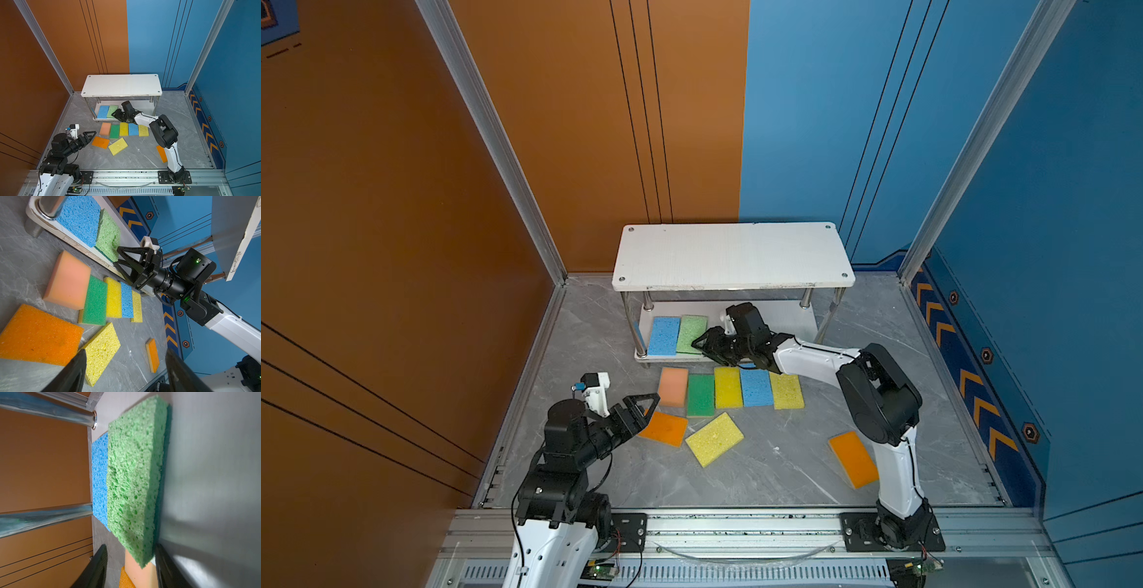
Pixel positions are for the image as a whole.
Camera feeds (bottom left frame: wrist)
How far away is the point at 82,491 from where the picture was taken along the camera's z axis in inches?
20.78

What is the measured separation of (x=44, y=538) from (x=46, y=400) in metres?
0.519

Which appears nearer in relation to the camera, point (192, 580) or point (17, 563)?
point (192, 580)

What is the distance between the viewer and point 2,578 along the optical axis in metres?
0.423

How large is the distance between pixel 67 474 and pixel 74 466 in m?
0.044

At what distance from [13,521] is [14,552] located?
44.1 cm

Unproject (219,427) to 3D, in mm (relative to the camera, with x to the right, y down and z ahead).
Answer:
(47, -31, 56)

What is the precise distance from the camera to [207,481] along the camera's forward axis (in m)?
0.063

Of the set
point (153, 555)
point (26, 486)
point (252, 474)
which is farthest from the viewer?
point (26, 486)

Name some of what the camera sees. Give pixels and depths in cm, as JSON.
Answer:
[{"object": "green sponge", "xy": [134, 477], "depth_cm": 8.9}]

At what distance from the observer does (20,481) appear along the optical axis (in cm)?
40.9

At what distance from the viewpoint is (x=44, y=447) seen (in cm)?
43.1

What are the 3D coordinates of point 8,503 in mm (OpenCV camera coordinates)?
(-442, 46, 402)

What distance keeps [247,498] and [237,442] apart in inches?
0.98

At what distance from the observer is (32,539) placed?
0.460 m

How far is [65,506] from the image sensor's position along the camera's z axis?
19.4 centimetres

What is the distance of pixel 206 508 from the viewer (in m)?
0.065
